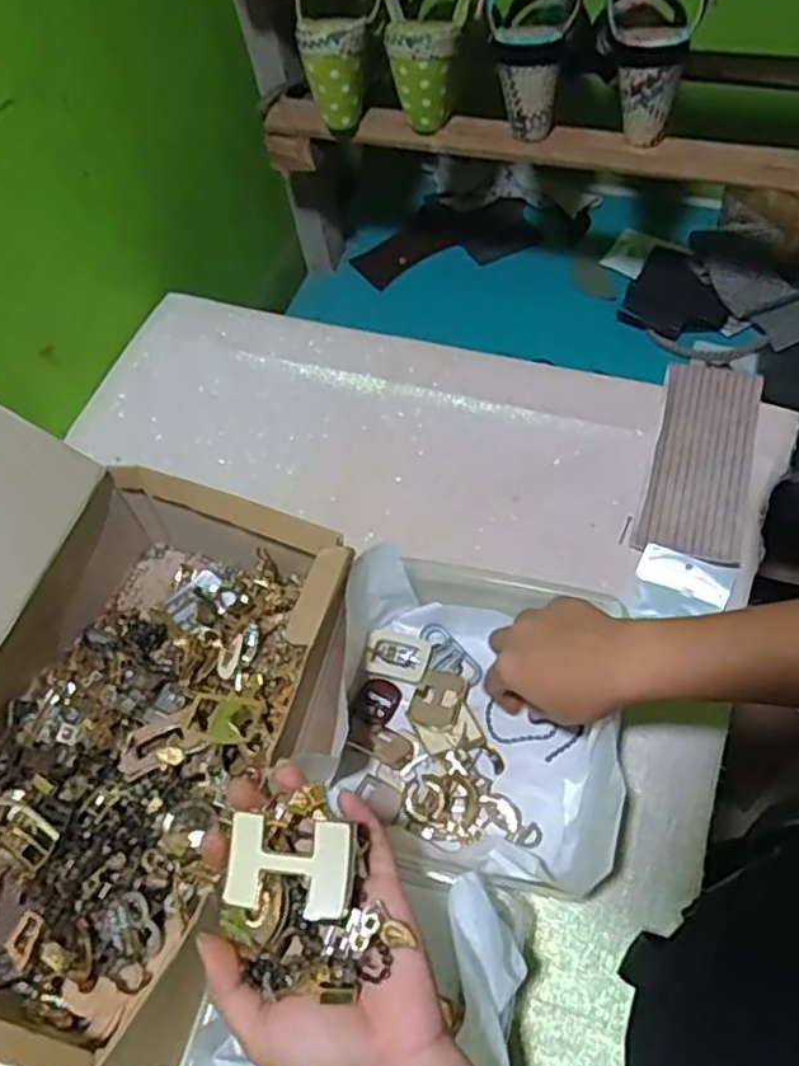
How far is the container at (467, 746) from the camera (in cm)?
53.0
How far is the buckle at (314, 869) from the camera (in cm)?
35.7
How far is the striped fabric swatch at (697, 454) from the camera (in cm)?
64.9
